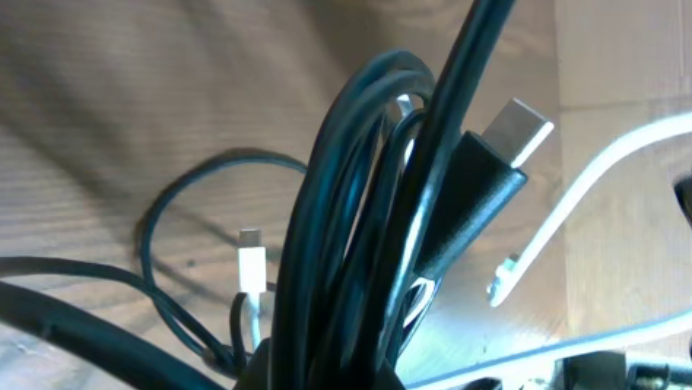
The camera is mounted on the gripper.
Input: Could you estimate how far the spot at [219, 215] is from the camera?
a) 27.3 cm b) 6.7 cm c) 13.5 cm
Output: a) 27.3 cm
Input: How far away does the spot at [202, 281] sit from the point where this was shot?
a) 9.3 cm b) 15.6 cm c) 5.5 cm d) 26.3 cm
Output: d) 26.3 cm
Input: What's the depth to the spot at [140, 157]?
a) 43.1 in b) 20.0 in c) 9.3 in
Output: c) 9.3 in
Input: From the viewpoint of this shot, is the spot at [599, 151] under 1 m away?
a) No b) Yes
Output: b) Yes
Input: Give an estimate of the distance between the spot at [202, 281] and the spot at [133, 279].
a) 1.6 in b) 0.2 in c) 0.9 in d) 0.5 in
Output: a) 1.6 in
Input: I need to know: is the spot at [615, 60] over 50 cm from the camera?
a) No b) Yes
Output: b) Yes
